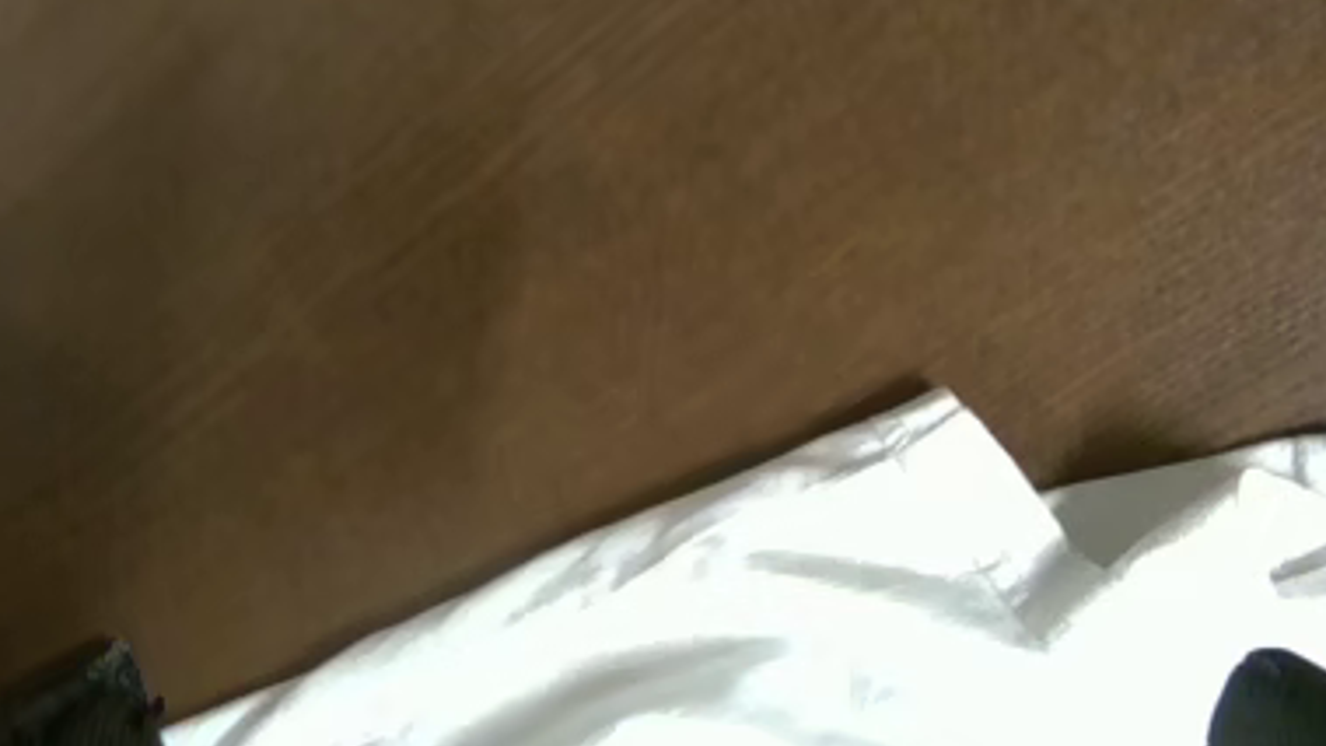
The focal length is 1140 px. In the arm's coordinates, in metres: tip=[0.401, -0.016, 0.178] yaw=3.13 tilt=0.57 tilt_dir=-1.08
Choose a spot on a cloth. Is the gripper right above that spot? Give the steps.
Cloth: at (827, 698)
Where the gripper would land: (912, 485)
Error right in the image: about -0.020 m
Error up in the image: about -0.051 m
Image right, in the arm's axes = (cos(yaw), sin(yaw)) = (cos(3.13), sin(3.13)) = (-1.000, 0.012)
Image up, in the arm's axes = (-sin(yaw), cos(yaw)) = (-0.012, -1.000)
Move = error right * image right + error up * image up = -0.020 * (-1.000, 0.012) + (-0.051) * (-0.012, -1.000) = (0.021, 0.051) m
Goal = tip + move = (0.401, -0.016) + (0.021, 0.051) = (0.422, 0.035) m
Length of the move = sqrt(0.021^2 + 0.051^2) = 0.055 m
Lined up (within 0.02 m)? 0.055 >= 0.02, so no
